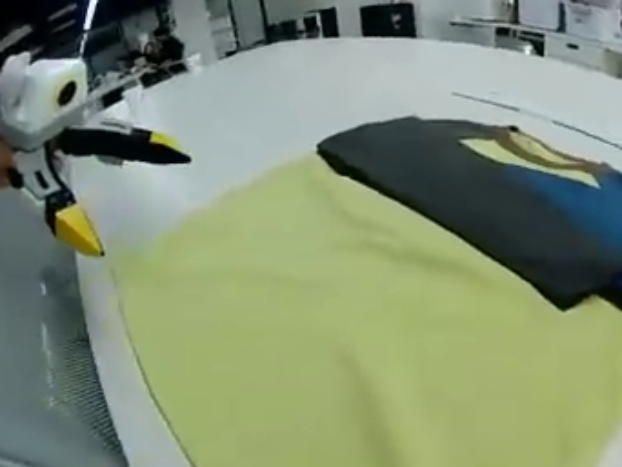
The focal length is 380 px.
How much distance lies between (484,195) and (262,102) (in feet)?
1.693

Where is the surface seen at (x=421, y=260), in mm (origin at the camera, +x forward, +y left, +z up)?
(242, -71, -17)

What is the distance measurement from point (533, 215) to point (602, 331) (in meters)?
0.114

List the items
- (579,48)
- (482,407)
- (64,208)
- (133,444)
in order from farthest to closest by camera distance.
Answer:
(579,48) > (64,208) > (133,444) > (482,407)

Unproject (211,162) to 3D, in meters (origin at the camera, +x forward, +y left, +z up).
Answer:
(0.474, 0.126, 0.093)

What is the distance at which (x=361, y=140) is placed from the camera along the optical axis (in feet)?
1.327

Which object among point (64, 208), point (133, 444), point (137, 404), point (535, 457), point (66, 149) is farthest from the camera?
point (66, 149)

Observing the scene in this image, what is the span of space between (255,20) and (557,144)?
6516mm

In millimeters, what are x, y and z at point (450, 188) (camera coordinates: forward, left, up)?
(306, -114, 41)

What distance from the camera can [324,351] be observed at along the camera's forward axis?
0.196 m

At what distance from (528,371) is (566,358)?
25mm

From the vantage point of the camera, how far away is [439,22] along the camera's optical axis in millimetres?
2421

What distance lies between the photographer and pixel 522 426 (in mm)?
135

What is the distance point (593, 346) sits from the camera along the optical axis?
0.520 ft

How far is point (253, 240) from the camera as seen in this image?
0.982 ft

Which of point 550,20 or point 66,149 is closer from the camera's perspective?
point 66,149

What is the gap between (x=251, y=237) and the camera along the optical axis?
30.5 cm

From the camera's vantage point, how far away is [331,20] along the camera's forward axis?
3.140m

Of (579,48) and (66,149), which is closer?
(66,149)

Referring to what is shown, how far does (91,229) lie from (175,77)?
1667 millimetres

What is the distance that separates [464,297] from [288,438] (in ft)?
0.416

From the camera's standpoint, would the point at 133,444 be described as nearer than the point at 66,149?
Yes

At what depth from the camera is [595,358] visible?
0.498 ft
